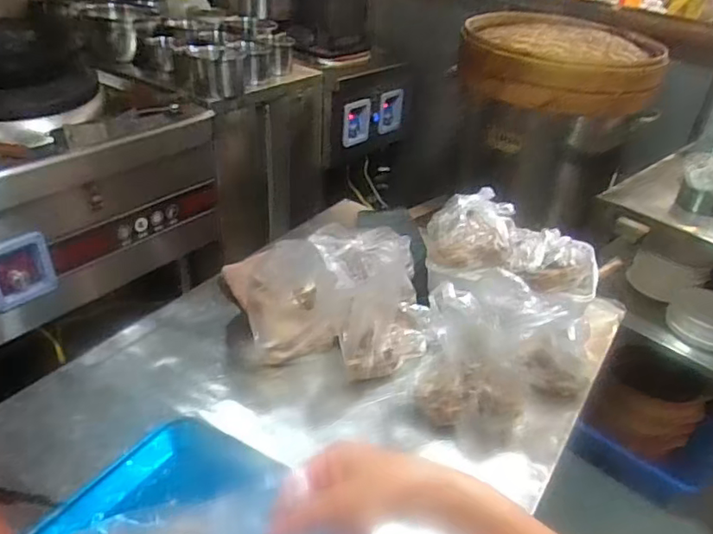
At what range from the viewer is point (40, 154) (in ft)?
4.529

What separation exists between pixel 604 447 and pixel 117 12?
2197 mm

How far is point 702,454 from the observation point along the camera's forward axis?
1.783m

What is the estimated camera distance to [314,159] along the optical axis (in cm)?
224.7

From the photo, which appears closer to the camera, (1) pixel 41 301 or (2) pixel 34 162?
(2) pixel 34 162

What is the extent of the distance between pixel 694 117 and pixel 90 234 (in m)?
1.788

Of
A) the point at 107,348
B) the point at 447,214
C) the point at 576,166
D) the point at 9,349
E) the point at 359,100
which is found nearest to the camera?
the point at 107,348

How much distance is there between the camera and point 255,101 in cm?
186.3

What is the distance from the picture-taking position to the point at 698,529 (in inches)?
67.44

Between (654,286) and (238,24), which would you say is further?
(238,24)

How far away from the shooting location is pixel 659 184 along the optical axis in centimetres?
151.0

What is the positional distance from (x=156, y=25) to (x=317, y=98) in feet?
1.849

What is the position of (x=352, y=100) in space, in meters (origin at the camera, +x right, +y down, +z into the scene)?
(-0.014, -0.627, 2.212)

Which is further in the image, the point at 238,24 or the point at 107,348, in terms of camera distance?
the point at 238,24

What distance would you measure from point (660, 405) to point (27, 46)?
2152mm

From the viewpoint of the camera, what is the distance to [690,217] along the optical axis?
1.355m

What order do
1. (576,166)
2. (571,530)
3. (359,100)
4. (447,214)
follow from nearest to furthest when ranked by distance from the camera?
1. (447,214)
2. (576,166)
3. (571,530)
4. (359,100)

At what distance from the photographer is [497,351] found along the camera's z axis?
2.184 feet

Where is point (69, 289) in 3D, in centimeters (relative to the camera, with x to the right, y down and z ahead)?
(-78.5, 6.5, 161.7)

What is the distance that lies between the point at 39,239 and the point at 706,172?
155.8 cm

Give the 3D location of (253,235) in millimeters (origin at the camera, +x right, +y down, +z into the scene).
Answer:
(-381, -115, 2170)

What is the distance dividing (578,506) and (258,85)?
182.9cm

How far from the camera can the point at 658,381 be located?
1.774 metres
